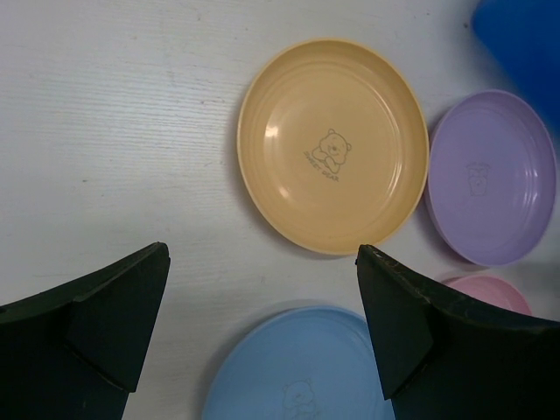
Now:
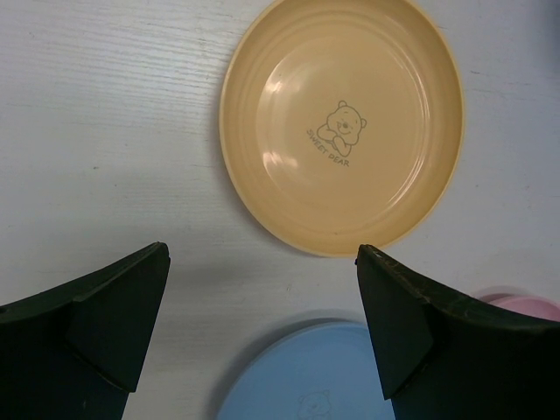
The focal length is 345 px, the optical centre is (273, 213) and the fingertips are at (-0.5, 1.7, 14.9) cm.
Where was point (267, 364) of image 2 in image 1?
[254, 349]
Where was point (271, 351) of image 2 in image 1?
[257, 334]
